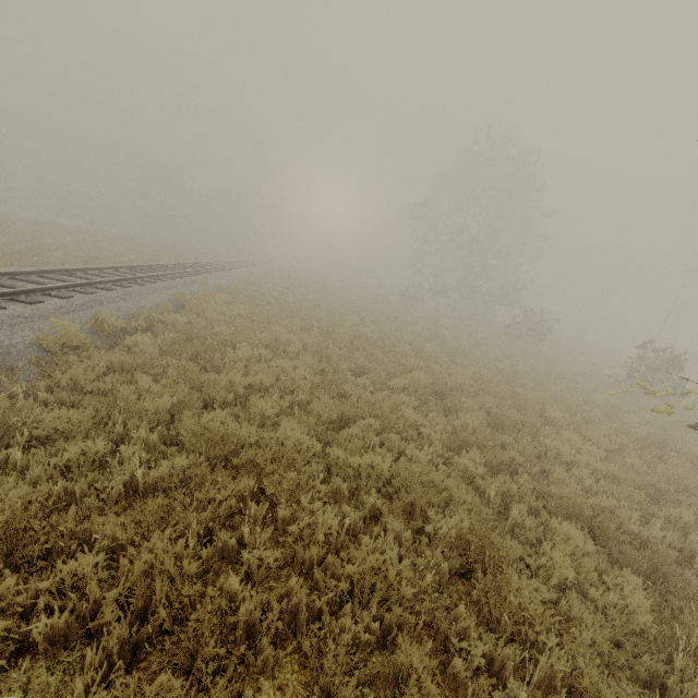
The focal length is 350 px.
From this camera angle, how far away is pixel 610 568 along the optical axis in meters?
4.37

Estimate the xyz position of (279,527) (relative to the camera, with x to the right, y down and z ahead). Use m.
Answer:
(-0.83, 2.13, 4.16)

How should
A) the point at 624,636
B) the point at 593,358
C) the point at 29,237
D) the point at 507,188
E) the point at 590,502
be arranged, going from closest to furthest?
the point at 624,636, the point at 590,502, the point at 29,237, the point at 593,358, the point at 507,188

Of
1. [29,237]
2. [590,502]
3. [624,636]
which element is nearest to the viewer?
[624,636]

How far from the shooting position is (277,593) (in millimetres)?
3035

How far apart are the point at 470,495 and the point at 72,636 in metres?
4.25

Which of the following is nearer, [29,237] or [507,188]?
[29,237]

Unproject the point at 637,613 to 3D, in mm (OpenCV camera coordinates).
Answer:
(2995, 2746, 3623)

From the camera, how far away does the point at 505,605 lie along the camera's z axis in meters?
3.43

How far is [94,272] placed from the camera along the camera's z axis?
13.7 m

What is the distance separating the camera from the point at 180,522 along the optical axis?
3.49 meters

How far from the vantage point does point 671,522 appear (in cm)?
613

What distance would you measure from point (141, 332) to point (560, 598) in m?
10.3

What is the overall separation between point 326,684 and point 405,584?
975mm

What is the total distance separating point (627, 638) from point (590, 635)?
4.10ft

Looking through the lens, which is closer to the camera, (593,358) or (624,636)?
(624,636)

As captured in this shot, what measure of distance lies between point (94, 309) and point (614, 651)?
11.8 meters

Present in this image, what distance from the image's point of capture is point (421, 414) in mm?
7809

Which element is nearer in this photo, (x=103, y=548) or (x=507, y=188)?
(x=103, y=548)

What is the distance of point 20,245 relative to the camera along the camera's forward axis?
629 inches

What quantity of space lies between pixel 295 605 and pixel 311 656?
0.38 m

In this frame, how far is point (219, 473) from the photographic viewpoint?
423 cm
